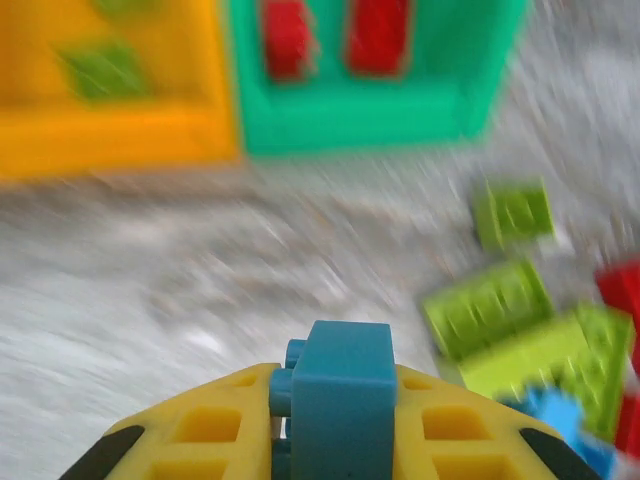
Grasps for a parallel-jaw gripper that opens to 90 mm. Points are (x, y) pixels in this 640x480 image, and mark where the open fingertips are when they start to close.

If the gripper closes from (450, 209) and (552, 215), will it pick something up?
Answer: Yes

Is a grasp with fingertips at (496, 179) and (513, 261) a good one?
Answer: Yes

